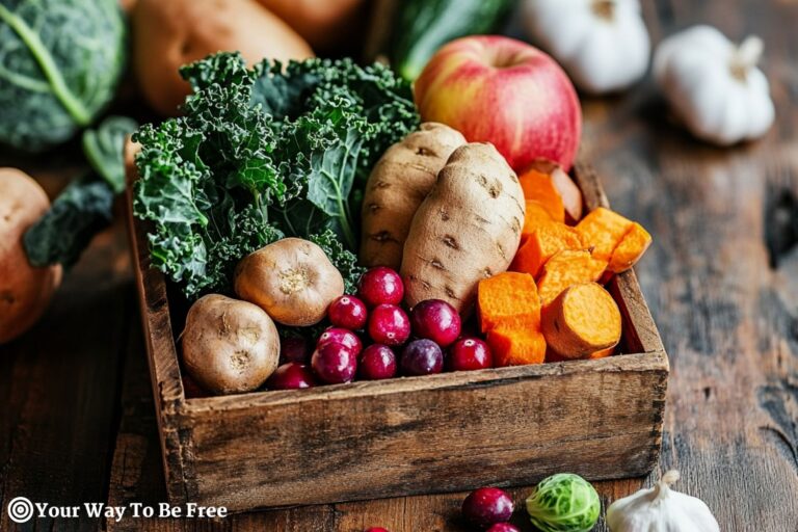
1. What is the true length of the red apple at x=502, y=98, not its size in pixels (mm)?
I'd put the red apple at x=502, y=98 at 87 millimeters.
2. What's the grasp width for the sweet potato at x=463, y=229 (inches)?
Around 1.9 inches across.
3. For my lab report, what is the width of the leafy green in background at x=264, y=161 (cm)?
I'd say 13.9 centimeters.
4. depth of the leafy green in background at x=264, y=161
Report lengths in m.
I'd estimate 0.733 meters.
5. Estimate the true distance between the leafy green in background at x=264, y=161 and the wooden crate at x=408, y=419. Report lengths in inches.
Around 5.3 inches, point to point.
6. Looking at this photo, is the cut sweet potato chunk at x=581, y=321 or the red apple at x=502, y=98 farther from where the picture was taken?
The red apple, I'd say.
